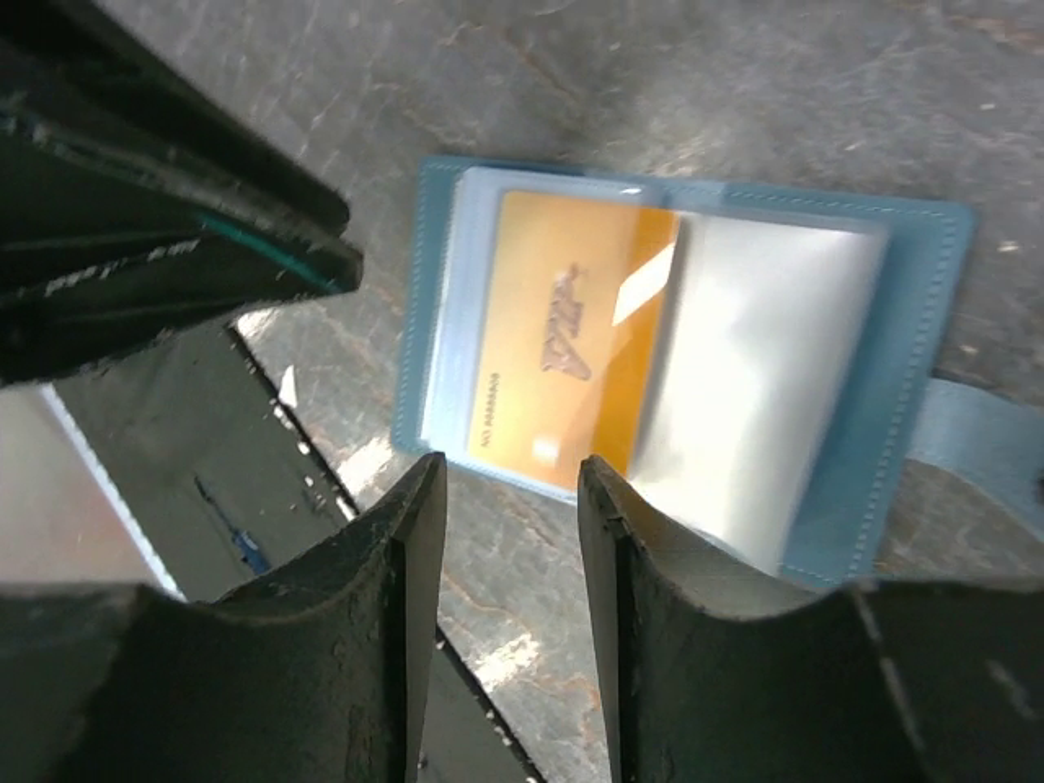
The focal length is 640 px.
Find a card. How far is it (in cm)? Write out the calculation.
Pixel: (555, 351)
Edges: (551, 481), (591, 199)
Apparent size = √((591 − 551)² + (481 − 199)²) = 285 px
Real size ≈ 8.5 cm
Depth = focal length × real size ÷ apparent size = 640 × 8.5 ÷ 285 = 19.1 cm
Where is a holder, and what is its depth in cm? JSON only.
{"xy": [914, 408], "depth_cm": 16.6}
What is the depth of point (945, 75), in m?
0.15
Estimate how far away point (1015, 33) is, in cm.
14.8
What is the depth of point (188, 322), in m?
0.15
